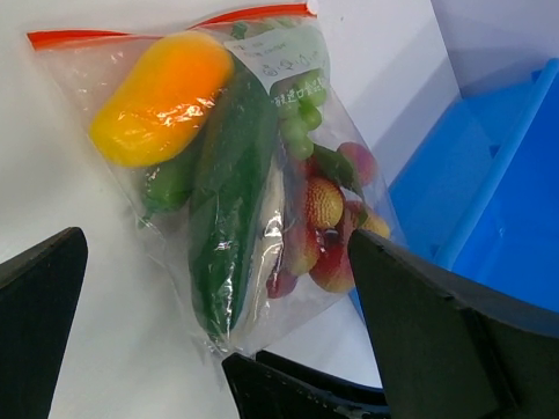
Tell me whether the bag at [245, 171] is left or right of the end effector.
That's right.

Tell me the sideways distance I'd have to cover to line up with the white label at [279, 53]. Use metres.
0.038 m right to line up with the white label at [279, 53].

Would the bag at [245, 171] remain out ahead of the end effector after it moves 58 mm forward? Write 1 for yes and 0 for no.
1

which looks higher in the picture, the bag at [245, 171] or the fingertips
The bag at [245, 171] is higher in the picture.

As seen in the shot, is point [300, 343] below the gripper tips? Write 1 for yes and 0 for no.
1.

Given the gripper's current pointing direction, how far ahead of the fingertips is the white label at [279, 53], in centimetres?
About 19.7 cm, forward only.

